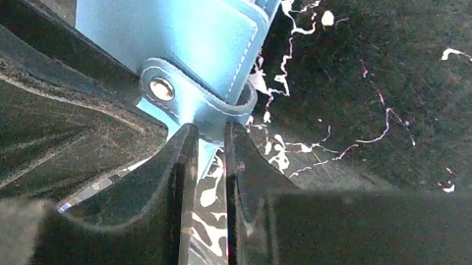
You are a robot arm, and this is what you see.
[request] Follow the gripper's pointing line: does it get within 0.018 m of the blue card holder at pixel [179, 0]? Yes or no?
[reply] No.
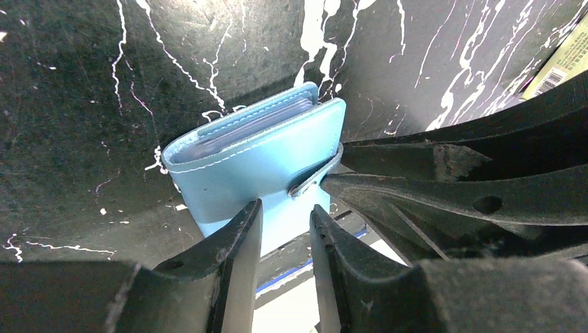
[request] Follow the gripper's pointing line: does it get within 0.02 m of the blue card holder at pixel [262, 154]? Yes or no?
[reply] No.
